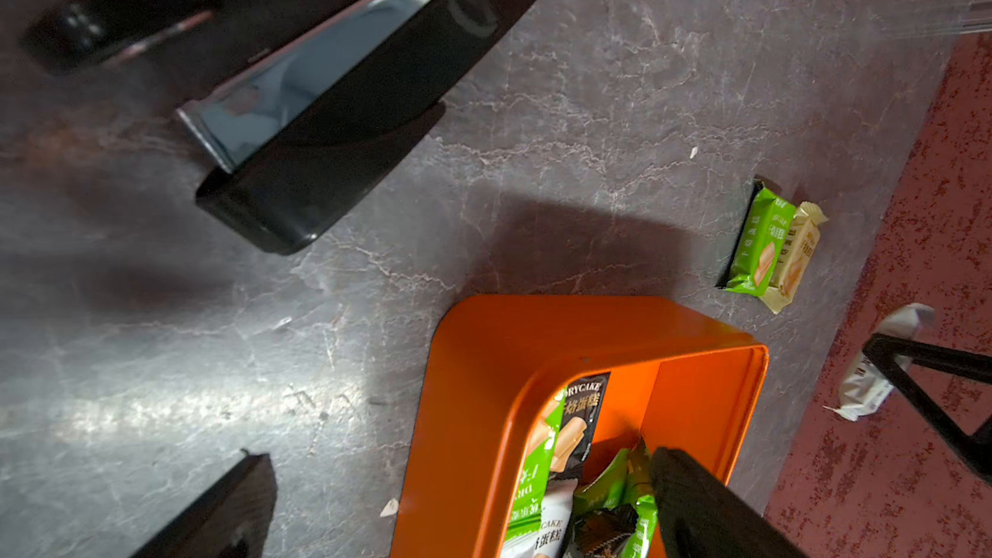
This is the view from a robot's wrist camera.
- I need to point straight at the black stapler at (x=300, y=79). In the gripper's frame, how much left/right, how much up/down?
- 4.0 cm to the left, 7.8 cm up
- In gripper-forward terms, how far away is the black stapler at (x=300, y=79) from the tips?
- 4.1 cm
